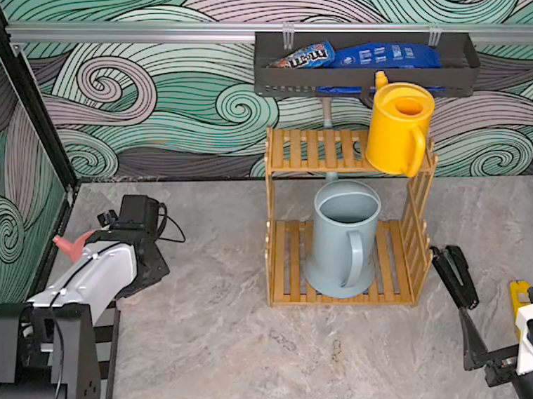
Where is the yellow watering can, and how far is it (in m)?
(395, 144), 0.792 m
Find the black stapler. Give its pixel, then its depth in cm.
(452, 266), 105.4 cm
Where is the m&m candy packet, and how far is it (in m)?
(321, 56), 0.931 m
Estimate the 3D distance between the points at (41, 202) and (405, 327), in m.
0.839
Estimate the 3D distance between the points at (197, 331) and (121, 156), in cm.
49.2
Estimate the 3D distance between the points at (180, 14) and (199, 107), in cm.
22.0
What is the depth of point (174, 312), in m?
1.006
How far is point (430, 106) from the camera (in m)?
0.788
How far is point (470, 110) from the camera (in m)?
1.128
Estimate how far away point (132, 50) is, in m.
1.022
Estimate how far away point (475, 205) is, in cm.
119.1
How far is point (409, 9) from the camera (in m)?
0.957
